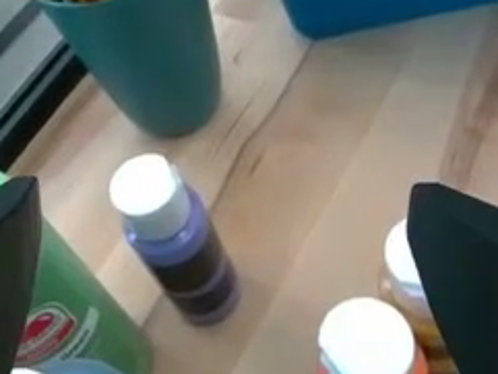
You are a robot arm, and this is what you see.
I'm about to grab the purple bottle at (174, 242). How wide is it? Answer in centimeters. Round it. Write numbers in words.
three centimetres
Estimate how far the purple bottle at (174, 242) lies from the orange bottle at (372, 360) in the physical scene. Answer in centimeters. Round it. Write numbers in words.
nine centimetres
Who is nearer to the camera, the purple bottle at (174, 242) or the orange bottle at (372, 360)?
the orange bottle
